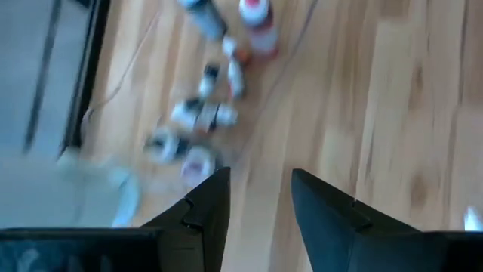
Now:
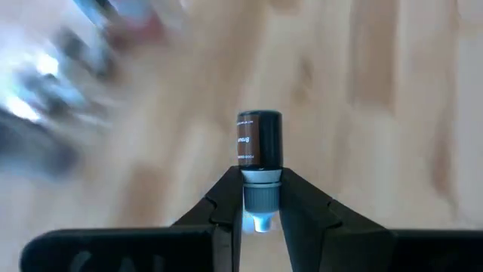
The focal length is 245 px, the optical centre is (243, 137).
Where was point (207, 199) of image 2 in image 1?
on the gripper
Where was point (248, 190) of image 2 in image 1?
moved
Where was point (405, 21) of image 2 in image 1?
out of view
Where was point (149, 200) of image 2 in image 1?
hidden
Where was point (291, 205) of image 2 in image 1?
on the gripper
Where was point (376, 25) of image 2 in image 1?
out of view
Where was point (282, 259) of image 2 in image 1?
hidden
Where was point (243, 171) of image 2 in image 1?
on the gripper
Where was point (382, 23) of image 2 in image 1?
out of view
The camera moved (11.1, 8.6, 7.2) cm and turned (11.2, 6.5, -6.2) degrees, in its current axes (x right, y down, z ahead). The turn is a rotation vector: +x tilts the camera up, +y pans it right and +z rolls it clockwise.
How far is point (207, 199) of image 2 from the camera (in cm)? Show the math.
Match in image 1: it moves with the camera, so can't triangulate
Depth ≈ 7.4 cm
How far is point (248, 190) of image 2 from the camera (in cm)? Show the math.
Match in image 1: it moved, so can't triangulate
Depth ≈ 9.5 cm
